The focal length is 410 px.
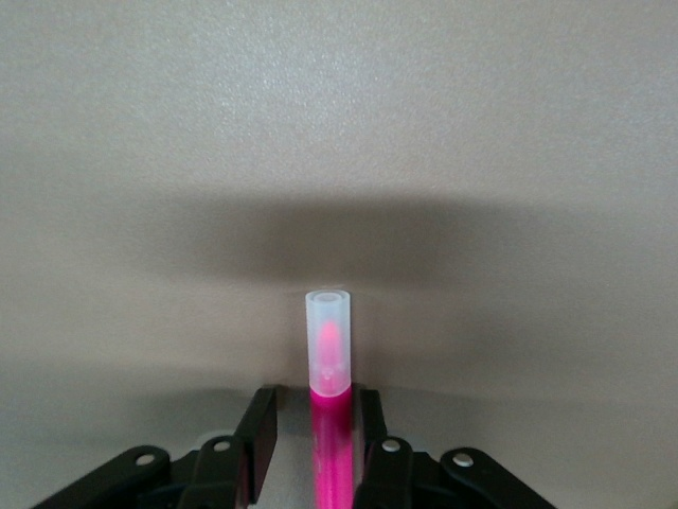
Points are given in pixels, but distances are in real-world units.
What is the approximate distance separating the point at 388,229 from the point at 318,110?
0.046 metres

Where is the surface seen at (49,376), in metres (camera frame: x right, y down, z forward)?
(-0.114, 0.046, 0.158)

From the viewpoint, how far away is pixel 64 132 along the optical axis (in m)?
0.135

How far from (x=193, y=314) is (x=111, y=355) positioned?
3.7 cm

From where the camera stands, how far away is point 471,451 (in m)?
0.111

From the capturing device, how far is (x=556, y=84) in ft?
0.433

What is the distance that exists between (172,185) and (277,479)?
12.5 cm

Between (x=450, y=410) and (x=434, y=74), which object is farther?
(x=450, y=410)

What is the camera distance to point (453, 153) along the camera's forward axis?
137 mm

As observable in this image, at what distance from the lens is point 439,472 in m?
0.111

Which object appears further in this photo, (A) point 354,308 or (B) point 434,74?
(A) point 354,308

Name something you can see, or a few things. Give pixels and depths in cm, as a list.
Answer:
- pink marker (329,434): 15.4 cm

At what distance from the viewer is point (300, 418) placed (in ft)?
0.535

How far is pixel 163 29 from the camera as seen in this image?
12.7cm

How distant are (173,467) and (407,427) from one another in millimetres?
90

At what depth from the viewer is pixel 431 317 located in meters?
0.152

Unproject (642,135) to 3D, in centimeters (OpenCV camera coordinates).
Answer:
(10.0, -4.1, 13.6)
